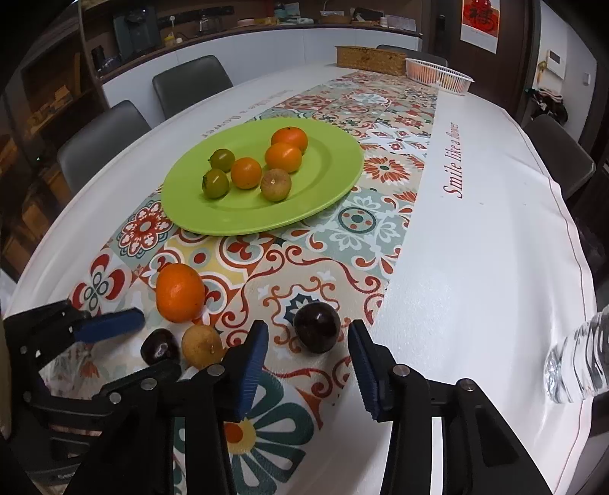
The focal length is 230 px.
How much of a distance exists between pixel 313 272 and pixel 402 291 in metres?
0.065

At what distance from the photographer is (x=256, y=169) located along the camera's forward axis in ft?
0.664

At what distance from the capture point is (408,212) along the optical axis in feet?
0.646

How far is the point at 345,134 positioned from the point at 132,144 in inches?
18.95

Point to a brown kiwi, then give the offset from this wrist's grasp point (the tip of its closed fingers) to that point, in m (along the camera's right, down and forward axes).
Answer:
(202, 345), offset (-0.061, 0.011, -0.011)

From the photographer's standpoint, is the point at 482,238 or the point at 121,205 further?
the point at 121,205

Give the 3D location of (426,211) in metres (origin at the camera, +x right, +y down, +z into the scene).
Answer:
(0.111, -0.048, 0.198)

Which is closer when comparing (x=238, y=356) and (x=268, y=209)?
(x=238, y=356)

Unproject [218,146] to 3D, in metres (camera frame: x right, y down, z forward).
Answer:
(-0.118, -0.152, 0.264)

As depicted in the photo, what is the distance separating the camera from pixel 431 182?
0.223 m

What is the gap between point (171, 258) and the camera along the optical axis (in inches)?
7.16

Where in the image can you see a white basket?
(438, 75)

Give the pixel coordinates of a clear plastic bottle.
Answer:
(579, 366)

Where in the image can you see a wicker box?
(372, 59)

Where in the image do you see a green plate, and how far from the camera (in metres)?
[335, 179], 0.198 metres

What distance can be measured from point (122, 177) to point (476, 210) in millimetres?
518

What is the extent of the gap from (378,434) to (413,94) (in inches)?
26.59

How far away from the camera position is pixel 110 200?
0.844 feet

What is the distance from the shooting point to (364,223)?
0.189 metres

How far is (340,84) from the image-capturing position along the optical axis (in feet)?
1.566

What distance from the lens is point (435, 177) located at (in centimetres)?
22.8
